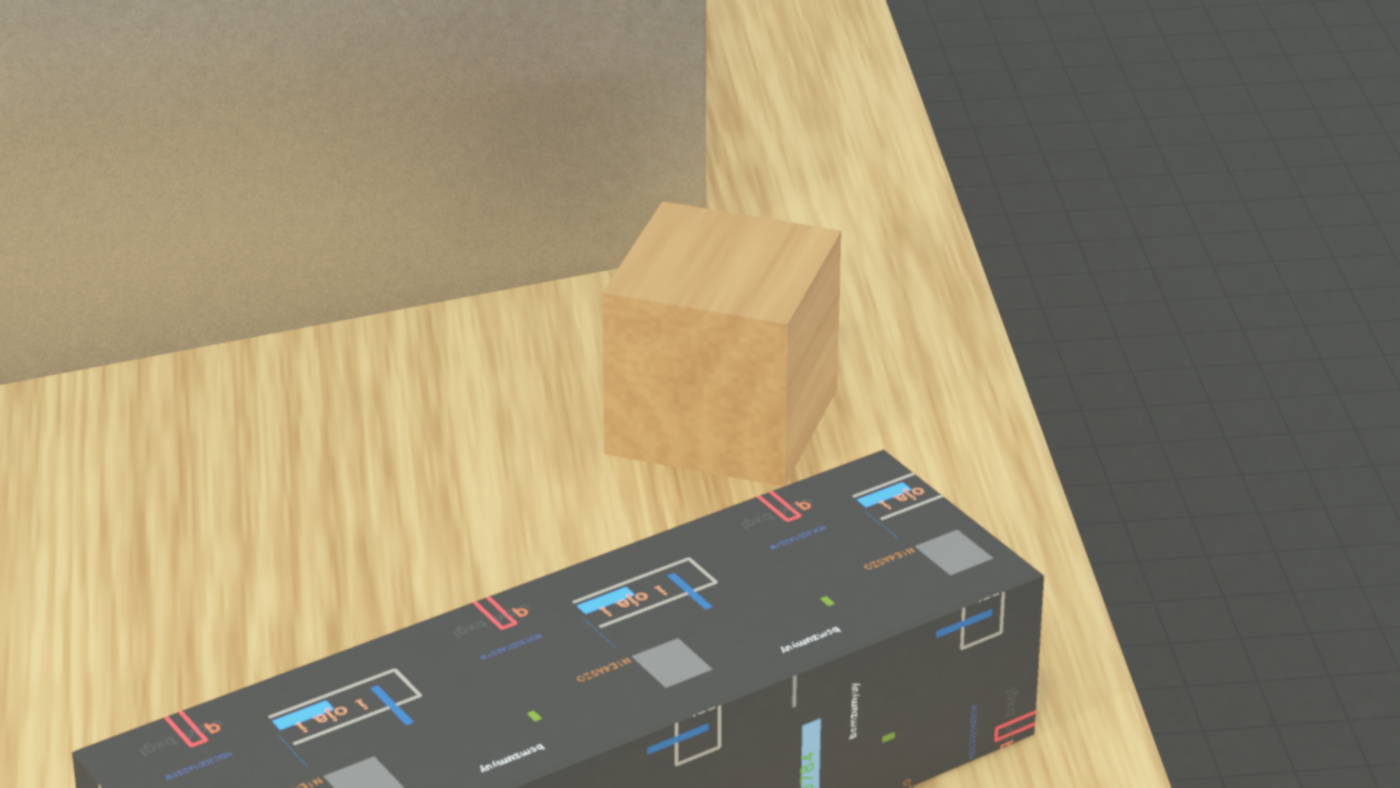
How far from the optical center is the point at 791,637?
2.315 feet

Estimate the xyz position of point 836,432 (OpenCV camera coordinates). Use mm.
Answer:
(30, 8, 836)

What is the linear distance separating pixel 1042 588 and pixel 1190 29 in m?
2.095

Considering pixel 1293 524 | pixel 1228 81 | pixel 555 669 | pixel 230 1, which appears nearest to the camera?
pixel 555 669

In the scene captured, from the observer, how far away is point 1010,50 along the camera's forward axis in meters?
2.750

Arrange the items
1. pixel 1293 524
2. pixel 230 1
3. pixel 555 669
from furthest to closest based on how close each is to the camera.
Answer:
pixel 1293 524 > pixel 230 1 > pixel 555 669

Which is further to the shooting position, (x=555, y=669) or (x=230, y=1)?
(x=230, y=1)

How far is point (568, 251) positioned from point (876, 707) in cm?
20.6

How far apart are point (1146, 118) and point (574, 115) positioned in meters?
1.832

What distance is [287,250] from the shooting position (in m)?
0.860

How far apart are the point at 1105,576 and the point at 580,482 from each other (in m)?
1.408

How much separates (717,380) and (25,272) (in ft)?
0.512

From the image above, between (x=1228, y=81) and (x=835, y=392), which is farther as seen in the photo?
(x=1228, y=81)

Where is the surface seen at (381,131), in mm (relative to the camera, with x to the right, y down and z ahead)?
(-71, -58, 853)

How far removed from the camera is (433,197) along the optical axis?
0.867 m

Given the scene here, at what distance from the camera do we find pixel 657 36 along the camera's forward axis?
866 millimetres

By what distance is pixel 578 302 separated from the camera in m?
0.882

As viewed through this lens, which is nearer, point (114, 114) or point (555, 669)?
point (555, 669)

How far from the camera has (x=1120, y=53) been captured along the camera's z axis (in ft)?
9.012

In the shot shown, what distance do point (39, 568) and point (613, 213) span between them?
6.65 inches

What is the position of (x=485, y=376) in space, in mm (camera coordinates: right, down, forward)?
(-48, -4, 855)

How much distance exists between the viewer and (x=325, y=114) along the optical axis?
2.774 ft

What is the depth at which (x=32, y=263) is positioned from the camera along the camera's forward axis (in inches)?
33.00
